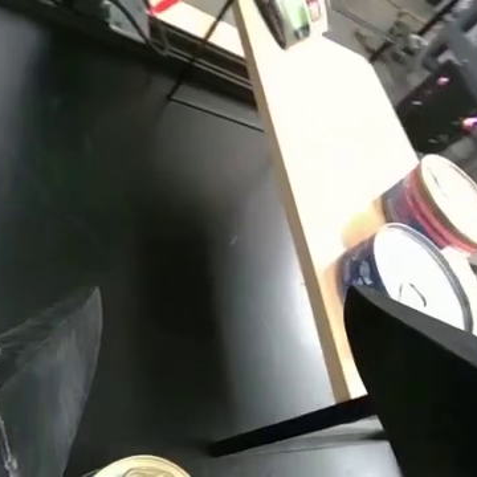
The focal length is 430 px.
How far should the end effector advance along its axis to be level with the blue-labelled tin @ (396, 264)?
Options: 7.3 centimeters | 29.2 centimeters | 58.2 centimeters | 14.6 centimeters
14.6 centimeters
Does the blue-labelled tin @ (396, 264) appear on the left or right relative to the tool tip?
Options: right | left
right
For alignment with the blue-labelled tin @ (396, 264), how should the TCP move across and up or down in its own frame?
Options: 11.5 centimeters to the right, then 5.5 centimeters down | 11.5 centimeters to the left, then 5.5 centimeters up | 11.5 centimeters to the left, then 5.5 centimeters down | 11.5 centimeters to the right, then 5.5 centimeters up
11.5 centimeters to the right, then 5.5 centimeters down
